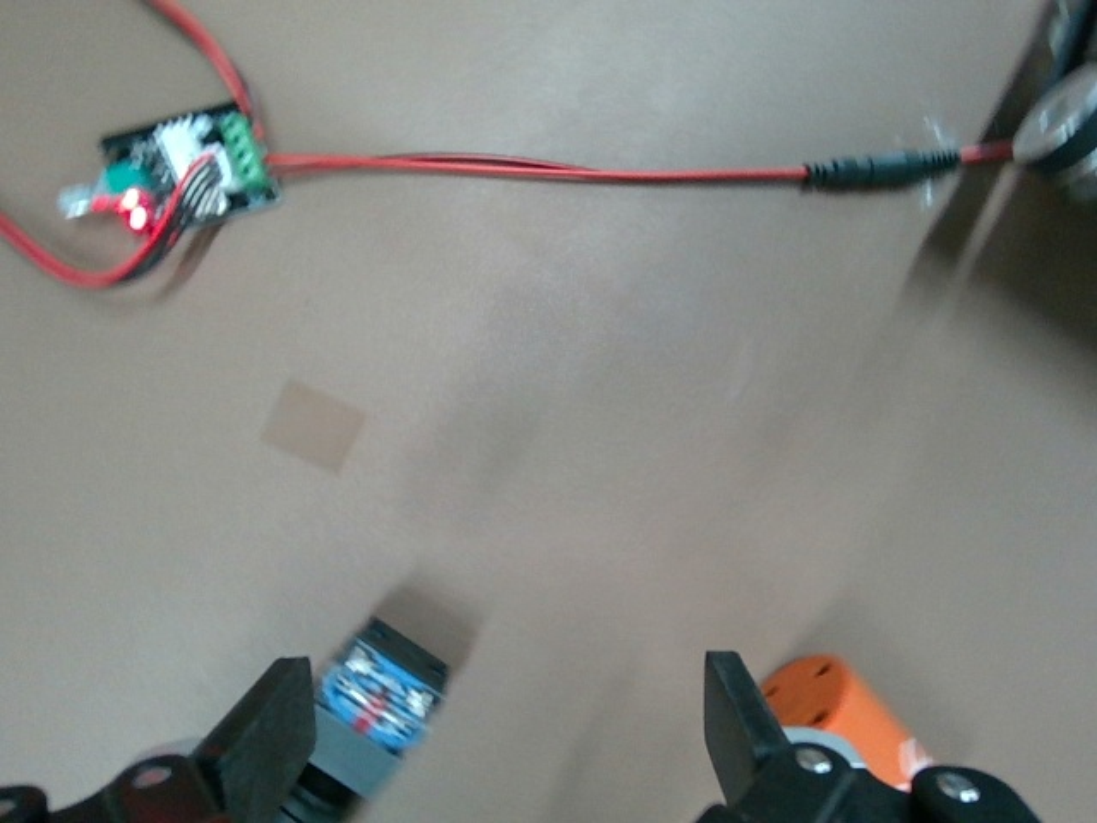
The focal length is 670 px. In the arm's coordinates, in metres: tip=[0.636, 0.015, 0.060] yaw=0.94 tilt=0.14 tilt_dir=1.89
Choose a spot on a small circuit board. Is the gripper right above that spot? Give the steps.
Small circuit board: pixel (182, 167)
Going straight down, the gripper lands at: (509, 602)
Offset right in the image ≈ -0.106 m
Offset up in the image ≈ 0.148 m
Image right, in the arm's axes = (cos(yaw), sin(yaw)) = (cos(0.94), sin(0.94)) = (0.590, 0.808)
Image up, in the arm's axes = (-sin(yaw), cos(yaw)) = (-0.808, 0.590)
Move = offset right · image right + offset up · image up = -0.106 · (0.590, 0.808) + 0.148 · (-0.808, 0.590) = (-0.182, 0.002) m
New position = tip + move = (0.636, 0.015) + (-0.182, 0.002) = (0.454, 0.017) m
Distance to move = √((-0.182)² + 0.002²) = 0.182 m
Lined up (within 0.02 m)? 0.182 ≥ 0.02, so no
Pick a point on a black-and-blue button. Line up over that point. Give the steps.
Black-and-blue button: pixel (381, 688)
Going straight down, the gripper lands at: (509, 602)
Offset right in the image ≈ -0.039 m
Offset up in the image ≈ -0.019 m
Image right, in the arm's axes = (cos(yaw), sin(yaw)) = (cos(0.94), sin(0.94)) = (0.590, 0.808)
Image up, in the arm's axes = (-sin(yaw), cos(yaw)) = (-0.808, 0.590)
Move = offset right · image right + offset up · image up = -0.039 · (0.590, 0.808) + (-0.019) · (-0.808, 0.590) = (-0.008, -0.043) m
New position = tip + move = (0.636, 0.015) + (-0.008, -0.043) = (0.628, -0.028) m
Distance to move = √((-0.008)² + (-0.043)²) = 0.044 m
Lined up before moving (within 0.02 m)? 0.044 ≥ 0.02, so no
